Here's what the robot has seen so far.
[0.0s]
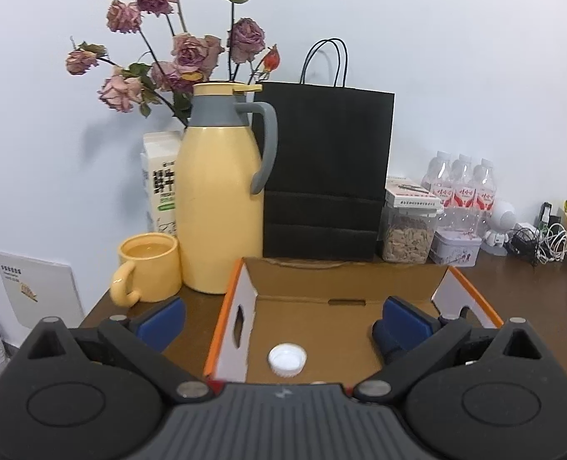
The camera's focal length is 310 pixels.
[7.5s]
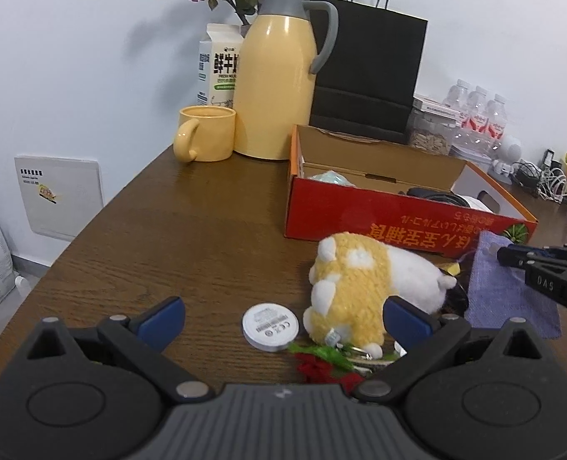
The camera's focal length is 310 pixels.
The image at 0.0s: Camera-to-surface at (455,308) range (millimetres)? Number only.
399
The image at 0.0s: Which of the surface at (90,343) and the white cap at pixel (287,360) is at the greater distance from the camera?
white cap at pixel (287,360)
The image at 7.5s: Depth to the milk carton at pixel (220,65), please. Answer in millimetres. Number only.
513
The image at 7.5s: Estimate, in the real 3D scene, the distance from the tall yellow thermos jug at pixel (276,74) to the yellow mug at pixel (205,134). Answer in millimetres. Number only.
148
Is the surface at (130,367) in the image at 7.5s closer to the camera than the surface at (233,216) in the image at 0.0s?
Yes.
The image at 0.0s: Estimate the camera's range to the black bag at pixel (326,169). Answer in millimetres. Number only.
552
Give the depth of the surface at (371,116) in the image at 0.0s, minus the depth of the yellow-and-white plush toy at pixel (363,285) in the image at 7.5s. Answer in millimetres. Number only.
305
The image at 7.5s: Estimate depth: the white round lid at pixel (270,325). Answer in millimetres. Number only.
216
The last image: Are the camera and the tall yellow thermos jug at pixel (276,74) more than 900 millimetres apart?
No.
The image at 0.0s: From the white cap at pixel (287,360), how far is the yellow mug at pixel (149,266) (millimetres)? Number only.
232
